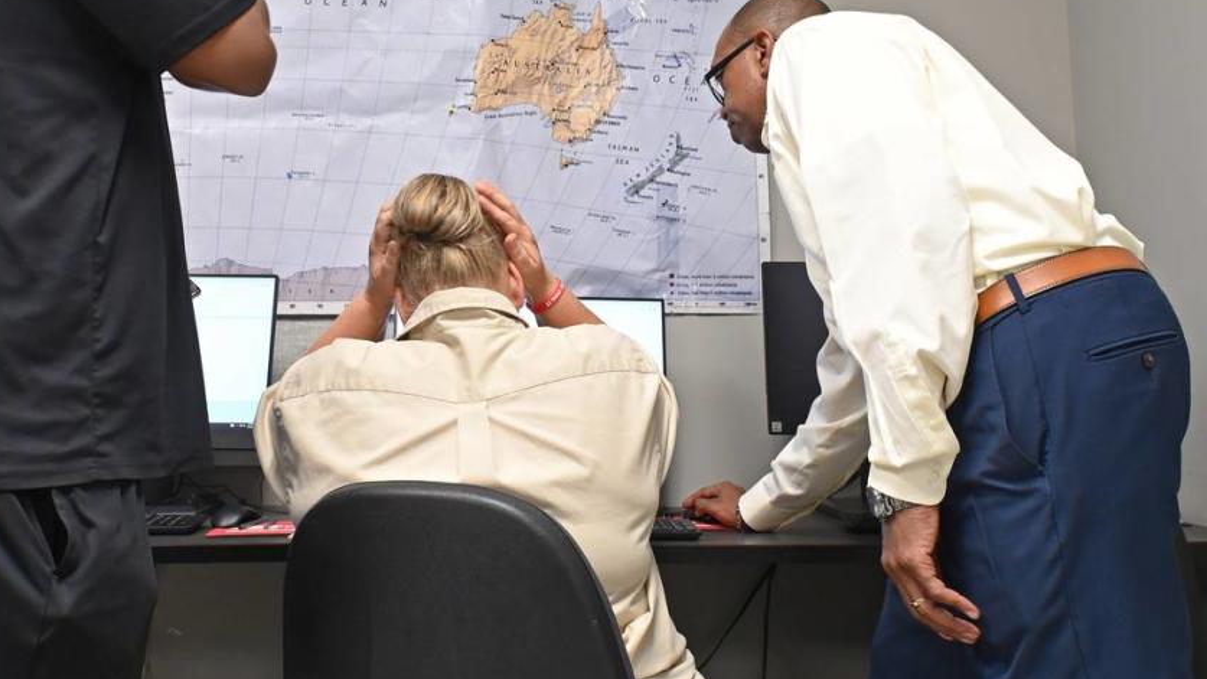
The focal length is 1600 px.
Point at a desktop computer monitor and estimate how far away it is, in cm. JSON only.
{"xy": [619, 319], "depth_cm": 329.1}
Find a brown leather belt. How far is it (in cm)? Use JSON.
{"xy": [1054, 276], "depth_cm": 210.6}
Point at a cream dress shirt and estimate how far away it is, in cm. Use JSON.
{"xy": [900, 241], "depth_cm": 208.3}
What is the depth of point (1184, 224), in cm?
305.3
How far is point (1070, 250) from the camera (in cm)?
212.9
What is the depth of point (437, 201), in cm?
224.1
